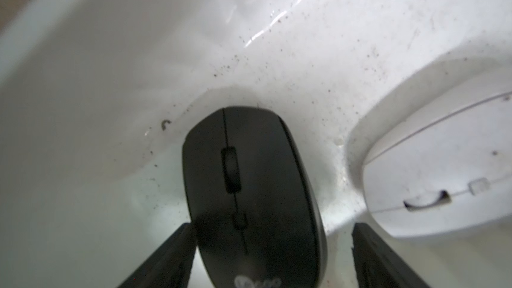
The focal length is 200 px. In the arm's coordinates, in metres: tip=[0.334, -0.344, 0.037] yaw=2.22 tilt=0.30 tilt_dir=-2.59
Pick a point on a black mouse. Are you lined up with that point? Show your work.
Black mouse: at (250, 202)
Spot straight below the gripper: (277, 232)
Gap right in the image ≈ -0.011 m
Gap up in the image ≈ 0.018 m
Image right, in the arm's axes = (cos(yaw), sin(yaw)) = (cos(2.22), sin(2.22)) = (-0.605, 0.797)
Image up, in the arm's axes = (-sin(yaw), cos(yaw)) = (-0.797, -0.605)
Move = gap right * image right + gap up * image up = -0.011 * (-0.605, 0.797) + 0.018 * (-0.797, -0.605) = (-0.008, -0.020) m
Target = tip + move = (0.334, -0.344) + (-0.008, -0.020) = (0.326, -0.364) m
Distance to move = sqrt((-0.008)^2 + (-0.020)^2) = 0.022 m
Lined up (within 0.02 m)? 0.022 >= 0.02, so no
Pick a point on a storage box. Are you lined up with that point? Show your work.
Storage box: at (278, 22)
Spot straight below the gripper: (277, 232)
Gap right in the image ≈ 0.001 m
Gap up in the image ≈ 0.091 m
Image right, in the arm's axes = (cos(yaw), sin(yaw)) = (cos(2.22), sin(2.22)) = (-0.605, 0.797)
Image up, in the arm's axes = (-sin(yaw), cos(yaw)) = (-0.797, -0.605)
Move = gap right * image right + gap up * image up = 0.001 * (-0.605, 0.797) + 0.091 * (-0.797, -0.605) = (-0.073, -0.054) m
Target = tip + move = (0.334, -0.344) + (-0.073, -0.054) = (0.261, -0.398) m
Distance to move = sqrt((-0.073)^2 + (-0.054)^2) = 0.091 m
Lined up (within 0.02 m)? 0.091 >= 0.02, so no
